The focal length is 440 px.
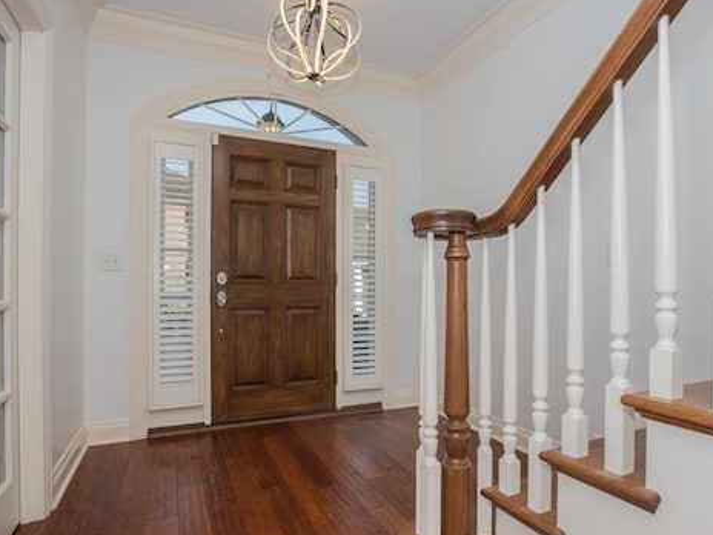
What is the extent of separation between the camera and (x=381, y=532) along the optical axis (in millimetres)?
1670

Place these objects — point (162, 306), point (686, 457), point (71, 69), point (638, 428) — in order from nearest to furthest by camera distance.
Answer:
point (686, 457) → point (638, 428) → point (71, 69) → point (162, 306)

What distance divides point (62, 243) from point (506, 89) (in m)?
2.63

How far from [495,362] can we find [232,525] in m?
1.73

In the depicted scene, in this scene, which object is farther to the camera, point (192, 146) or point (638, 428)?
point (192, 146)

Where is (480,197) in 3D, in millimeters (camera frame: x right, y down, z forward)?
(850, -472, 2938)

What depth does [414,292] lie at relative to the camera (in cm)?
352

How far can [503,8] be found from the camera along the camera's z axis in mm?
2694

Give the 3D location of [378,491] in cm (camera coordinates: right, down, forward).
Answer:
(11, 107, 202)

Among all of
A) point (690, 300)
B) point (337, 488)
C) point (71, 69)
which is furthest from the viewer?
point (71, 69)

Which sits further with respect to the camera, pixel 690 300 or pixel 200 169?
pixel 200 169

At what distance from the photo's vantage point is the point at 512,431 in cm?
116

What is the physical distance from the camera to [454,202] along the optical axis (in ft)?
10.6

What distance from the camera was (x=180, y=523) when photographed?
1.79 m

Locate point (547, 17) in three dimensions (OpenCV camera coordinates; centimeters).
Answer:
(109, -141, 246)

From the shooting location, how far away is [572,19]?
2.31 m

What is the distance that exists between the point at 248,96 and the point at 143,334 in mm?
1785

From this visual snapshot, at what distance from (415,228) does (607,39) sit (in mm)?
1677

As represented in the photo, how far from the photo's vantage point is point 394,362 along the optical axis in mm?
3487

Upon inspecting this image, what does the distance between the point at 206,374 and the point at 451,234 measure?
233 centimetres

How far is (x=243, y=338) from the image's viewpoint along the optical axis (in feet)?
10.2

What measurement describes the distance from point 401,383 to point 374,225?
1301 mm

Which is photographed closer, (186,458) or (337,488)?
(337,488)
